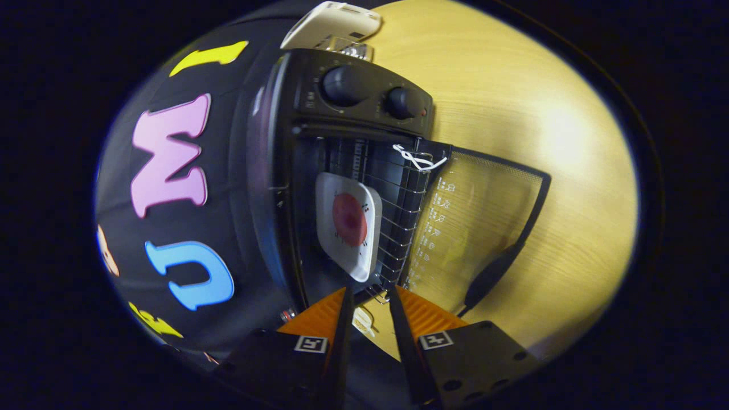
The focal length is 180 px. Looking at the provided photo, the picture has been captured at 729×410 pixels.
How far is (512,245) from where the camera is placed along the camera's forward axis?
0.154 metres

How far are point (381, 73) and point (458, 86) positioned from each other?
11.2cm

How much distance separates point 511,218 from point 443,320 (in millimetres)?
146

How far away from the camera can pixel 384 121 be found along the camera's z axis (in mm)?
142

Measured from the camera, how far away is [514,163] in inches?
5.53

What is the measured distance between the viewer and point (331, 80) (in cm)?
9.4

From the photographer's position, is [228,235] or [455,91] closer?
[455,91]

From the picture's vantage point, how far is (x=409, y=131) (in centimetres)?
16.8

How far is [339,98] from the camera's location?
0.104 metres

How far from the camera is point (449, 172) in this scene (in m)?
0.195

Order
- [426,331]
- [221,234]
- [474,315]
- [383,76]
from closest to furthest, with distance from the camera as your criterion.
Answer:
[426,331], [383,76], [474,315], [221,234]

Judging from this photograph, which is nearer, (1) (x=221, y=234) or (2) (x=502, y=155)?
(2) (x=502, y=155)

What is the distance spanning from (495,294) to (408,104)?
264mm

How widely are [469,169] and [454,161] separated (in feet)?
0.068

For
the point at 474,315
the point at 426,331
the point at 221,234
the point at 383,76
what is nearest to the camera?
the point at 426,331

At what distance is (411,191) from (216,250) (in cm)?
60.6

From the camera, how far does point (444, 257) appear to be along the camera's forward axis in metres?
0.220

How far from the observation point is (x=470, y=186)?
181mm

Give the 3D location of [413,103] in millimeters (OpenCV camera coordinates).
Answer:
(40, -110, 138)

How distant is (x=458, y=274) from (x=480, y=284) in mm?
37

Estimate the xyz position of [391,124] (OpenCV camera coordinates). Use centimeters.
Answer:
(2.0, -8.7, 14.9)

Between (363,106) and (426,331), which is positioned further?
(363,106)

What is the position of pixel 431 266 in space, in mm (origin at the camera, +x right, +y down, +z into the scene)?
(87, 94, 236)
